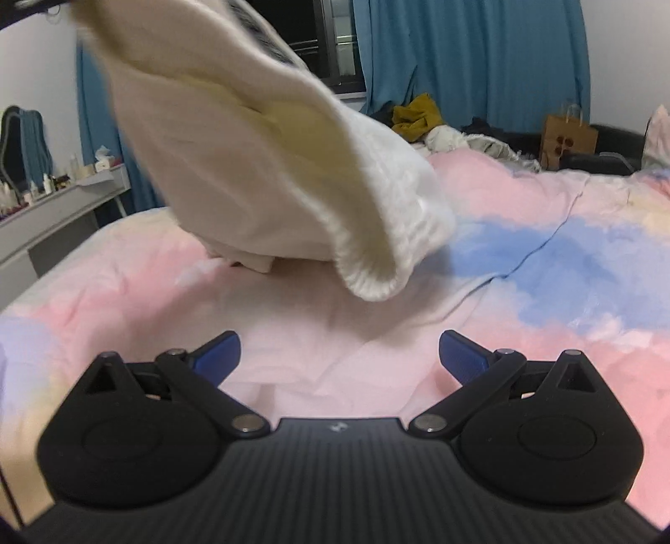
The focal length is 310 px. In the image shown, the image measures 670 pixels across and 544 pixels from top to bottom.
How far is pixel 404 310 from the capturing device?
0.820 ft

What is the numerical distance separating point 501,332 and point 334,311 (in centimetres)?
13.8

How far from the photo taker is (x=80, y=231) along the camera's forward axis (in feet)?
5.087

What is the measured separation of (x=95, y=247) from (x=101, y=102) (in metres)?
1.792

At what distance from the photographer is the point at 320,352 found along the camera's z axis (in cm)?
23.0

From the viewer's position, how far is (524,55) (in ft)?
4.107

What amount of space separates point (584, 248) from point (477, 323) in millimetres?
207

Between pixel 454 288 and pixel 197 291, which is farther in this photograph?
pixel 197 291

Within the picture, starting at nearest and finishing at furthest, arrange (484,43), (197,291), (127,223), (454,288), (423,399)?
(423,399) < (454,288) < (197,291) < (127,223) < (484,43)

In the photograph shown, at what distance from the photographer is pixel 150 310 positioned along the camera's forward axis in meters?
0.307

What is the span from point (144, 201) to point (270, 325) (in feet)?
6.331

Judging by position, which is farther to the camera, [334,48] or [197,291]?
[334,48]

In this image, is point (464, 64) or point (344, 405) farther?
point (464, 64)

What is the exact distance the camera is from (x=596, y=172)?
78.2cm

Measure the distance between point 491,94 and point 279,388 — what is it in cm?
180.3

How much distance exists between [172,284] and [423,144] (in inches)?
41.42

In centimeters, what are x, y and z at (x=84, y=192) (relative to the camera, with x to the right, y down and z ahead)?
(-134.1, -39.7, 119.3)

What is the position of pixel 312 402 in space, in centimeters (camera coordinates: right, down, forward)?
(-1.8, 8.8, 19.1)

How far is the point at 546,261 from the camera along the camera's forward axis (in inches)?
10.87

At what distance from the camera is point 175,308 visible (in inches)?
12.10

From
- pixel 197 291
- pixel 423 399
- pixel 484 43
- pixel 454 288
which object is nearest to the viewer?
pixel 423 399

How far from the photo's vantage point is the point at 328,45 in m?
1.492

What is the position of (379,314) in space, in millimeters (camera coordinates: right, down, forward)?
(32, 38, 251)
